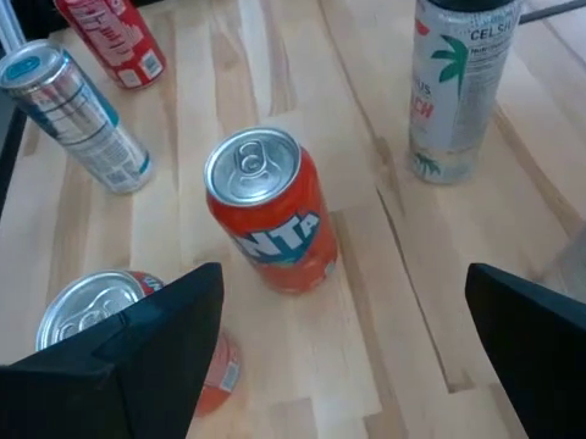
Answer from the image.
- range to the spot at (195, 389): 8.9 centimetres
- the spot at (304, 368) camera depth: 27.5 centimetres
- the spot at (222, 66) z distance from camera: 46.1 centimetres
